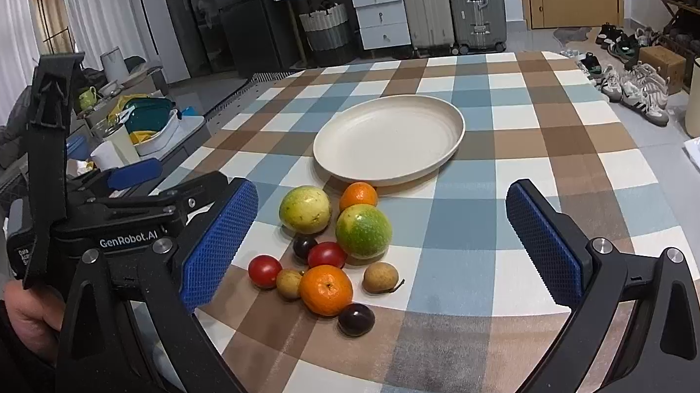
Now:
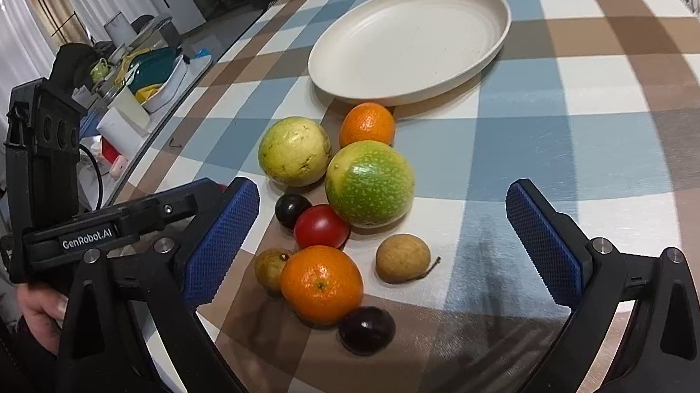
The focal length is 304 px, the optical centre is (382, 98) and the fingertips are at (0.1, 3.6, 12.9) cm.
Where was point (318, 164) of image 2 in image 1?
[324, 219]
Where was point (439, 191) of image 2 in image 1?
[404, 242]
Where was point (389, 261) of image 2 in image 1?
[373, 275]
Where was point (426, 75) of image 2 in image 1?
[400, 166]
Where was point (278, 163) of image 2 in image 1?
[298, 215]
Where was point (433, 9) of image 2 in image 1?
[409, 117]
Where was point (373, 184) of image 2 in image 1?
[371, 227]
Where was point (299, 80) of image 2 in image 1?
[301, 159]
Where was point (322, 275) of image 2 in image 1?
[330, 280]
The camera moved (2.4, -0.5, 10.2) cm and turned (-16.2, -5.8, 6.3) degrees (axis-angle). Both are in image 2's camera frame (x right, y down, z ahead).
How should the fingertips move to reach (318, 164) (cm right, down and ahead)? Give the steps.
In image 1: (324, 219)
Lens distortion: small
Corrected for the turn = (324, 219) rotated by (16.2, 5.8, -6.3) degrees = (366, 130)
Shift in x = 366 - 318 = 48 px
Pixels from centre = 366 - 382 = -16 px
Depth = (focal length * move right - pixels from centre * move ahead) / shift = (304 * 2.4 - (-16) * 10.2) / 48 = (729.6 - (-163.2)) / 48 = 892.8 / 48 = 18.6 cm
Right of the camera ≈ -4.0 cm
Down from the camera ≈ 4.2 cm
From the fingertips = (right, down, depth) - fingertips = (-4.0, 4.2, 18.6) - (0.1, 3.6, 12.9) = (-4.1, 0.6, 5.7) cm
If I closed now, would that point be between the fingertips? no
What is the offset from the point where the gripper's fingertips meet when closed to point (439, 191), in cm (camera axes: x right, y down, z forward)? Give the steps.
In image 1: (404, 242)
Lens distortion: too large to triangulate
Depth by eye ≈ 17.3 cm
Right of the camera ≈ 3.4 cm
Down from the camera ≈ 5.6 cm
From the fingertips = (right, down, depth) - fingertips = (3.4, 5.6, 17.3) - (0.1, 3.6, 12.9) = (3.3, 2.0, 4.4) cm
If I closed now, would that point be between the fingertips? no
